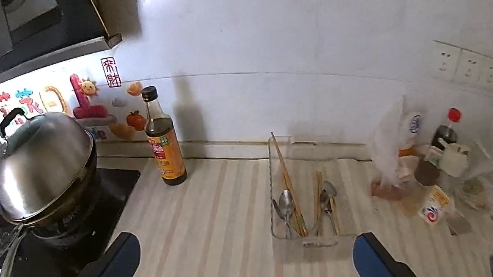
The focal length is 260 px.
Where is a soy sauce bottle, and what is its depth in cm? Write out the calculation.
Position in the image: (163, 141)
Edge pixels: (147, 139), (175, 131)
Apparent size = √((175 - 147)² + (139 - 131)²) = 29 px
Physical size ≈ 6.2 cm
Distance = focal length × physical size / apparent size = 260 × 6.2 / 29 = 55.6 cm
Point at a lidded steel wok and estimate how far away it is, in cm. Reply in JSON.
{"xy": [39, 167], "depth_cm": 37.1}
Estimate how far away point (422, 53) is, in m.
0.429
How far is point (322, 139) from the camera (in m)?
0.616
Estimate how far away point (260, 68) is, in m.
0.510
